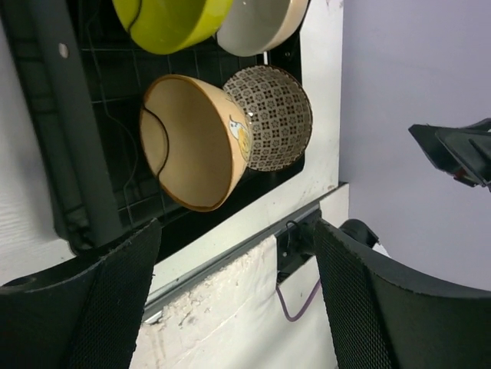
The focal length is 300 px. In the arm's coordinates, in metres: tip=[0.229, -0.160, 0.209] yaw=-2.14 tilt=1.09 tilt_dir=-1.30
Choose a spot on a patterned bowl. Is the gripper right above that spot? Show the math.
Patterned bowl: pixel (268, 94)
Where the gripper would land: (85, 202)
Offset right in the image ≈ 0.157 m
Offset up in the image ≈ 0.102 m
Image right, in the arm's axes = (cos(yaw), sin(yaw)) = (cos(-2.14), sin(-2.14)) = (-0.539, -0.842)
Image up, in the arm's axes = (-sin(yaw), cos(yaw)) = (0.842, -0.539)
Move = offset right · image right + offset up · image up = 0.157 · (-0.539, -0.842) + 0.102 · (0.842, -0.539) = (0.001, -0.187) m
Target = tip + move = (0.229, -0.160) + (0.001, -0.187) = (0.230, -0.347) m
Length of the move = √(0.001² + (-0.187)²) = 0.187 m
Lined up (within 0.02 m)? 0.187 ≥ 0.02, so no
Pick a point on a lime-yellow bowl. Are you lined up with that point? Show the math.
Lime-yellow bowl: pixel (164, 27)
Where the gripper would land: (85, 202)
Offset right in the image ≈ 0.040 m
Offset up in the image ≈ 0.135 m
Image right, in the arm's axes = (cos(yaw), sin(yaw)) = (cos(-2.14), sin(-2.14)) = (-0.539, -0.842)
Image up, in the arm's axes = (-sin(yaw), cos(yaw)) = (0.842, -0.539)
Move = offset right · image right + offset up · image up = 0.040 · (-0.539, -0.842) + 0.135 · (0.842, -0.539) = (0.092, -0.106) m
Target = tip + move = (0.229, -0.160) + (0.092, -0.106) = (0.321, -0.266) m
Length of the move = √(0.092² + (-0.106)²) = 0.140 m
Lined up (within 0.02 m)? 0.140 ≥ 0.02, so no
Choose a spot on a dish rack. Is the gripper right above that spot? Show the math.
Dish rack: pixel (72, 34)
Where the gripper would land: (85, 202)
Offset right in the image ≈ -0.028 m
Offset up in the image ≈ 0.109 m
Image right, in the arm's axes = (cos(yaw), sin(yaw)) = (cos(-2.14), sin(-2.14)) = (-0.539, -0.842)
Image up, in the arm's axes = (-sin(yaw), cos(yaw)) = (0.842, -0.539)
Move = offset right · image right + offset up · image up = -0.028 · (-0.539, -0.842) + 0.109 · (0.842, -0.539) = (0.107, -0.035) m
Target = tip + move = (0.229, -0.160) + (0.107, -0.035) = (0.336, -0.195) m
Length of the move = √(0.107² + (-0.035)²) = 0.113 m
Lined up (within 0.02 m)? 0.113 ≥ 0.02, so no
